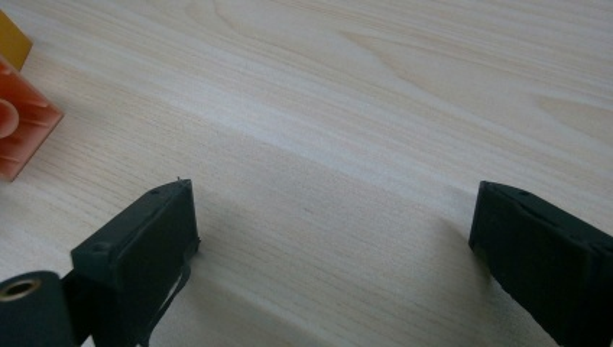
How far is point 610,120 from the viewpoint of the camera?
0.123m

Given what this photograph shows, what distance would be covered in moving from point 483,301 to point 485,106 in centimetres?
7.7

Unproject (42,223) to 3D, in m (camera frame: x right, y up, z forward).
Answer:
(-0.087, -0.016, 0.103)

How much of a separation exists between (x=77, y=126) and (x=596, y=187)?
19.4 cm

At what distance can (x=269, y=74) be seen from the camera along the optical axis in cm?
13.5

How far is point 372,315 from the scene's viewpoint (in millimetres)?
91

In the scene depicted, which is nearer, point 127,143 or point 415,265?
point 415,265

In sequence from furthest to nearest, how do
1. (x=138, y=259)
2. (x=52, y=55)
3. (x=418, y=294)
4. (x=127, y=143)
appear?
(x=52, y=55) > (x=127, y=143) > (x=418, y=294) > (x=138, y=259)

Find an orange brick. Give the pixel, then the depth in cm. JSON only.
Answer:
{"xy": [20, 126], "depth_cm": 11.4}

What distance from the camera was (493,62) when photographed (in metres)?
0.138

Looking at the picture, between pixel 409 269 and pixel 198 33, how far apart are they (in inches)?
5.36

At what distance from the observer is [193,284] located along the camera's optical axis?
95 millimetres

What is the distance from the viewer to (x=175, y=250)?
77 mm

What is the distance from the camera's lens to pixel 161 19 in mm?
152

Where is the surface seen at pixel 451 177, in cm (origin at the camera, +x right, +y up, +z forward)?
(5.3, -0.1, 11.2)

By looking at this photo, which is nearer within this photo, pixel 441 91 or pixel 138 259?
pixel 138 259

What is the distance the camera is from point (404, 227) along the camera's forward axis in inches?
4.06

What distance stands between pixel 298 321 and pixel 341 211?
0.037 meters
